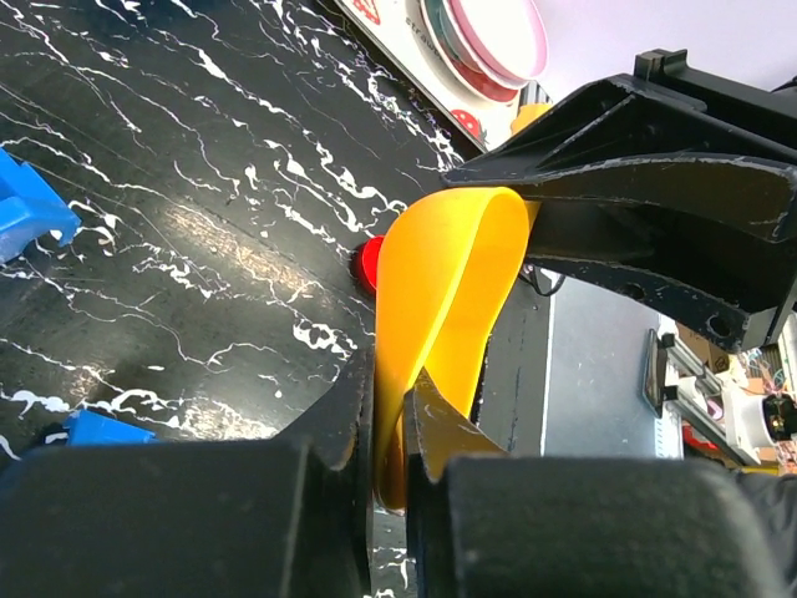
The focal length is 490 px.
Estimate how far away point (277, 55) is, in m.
0.475
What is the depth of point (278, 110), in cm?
46.0
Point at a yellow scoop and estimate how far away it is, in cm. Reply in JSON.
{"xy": [452, 252], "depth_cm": 13.3}
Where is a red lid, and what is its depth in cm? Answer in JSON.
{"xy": [366, 258], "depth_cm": 47.8}
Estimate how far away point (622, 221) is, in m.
0.204
